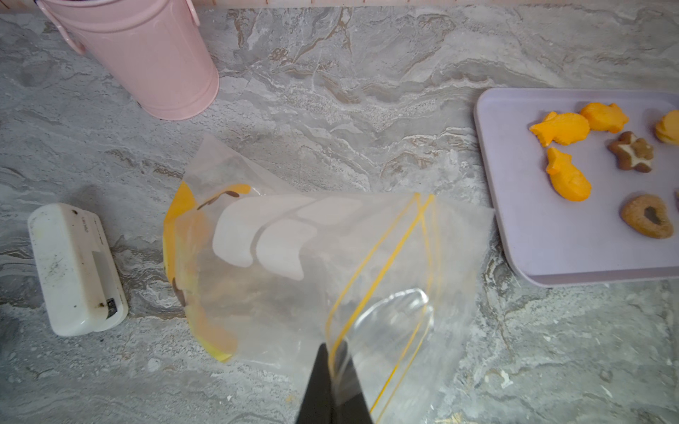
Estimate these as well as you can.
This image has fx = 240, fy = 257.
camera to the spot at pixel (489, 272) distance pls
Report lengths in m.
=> 0.244 m, roughly.
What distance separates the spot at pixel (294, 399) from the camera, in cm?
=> Somewhere near 20.5 cm.
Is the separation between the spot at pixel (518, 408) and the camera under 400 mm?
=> Yep
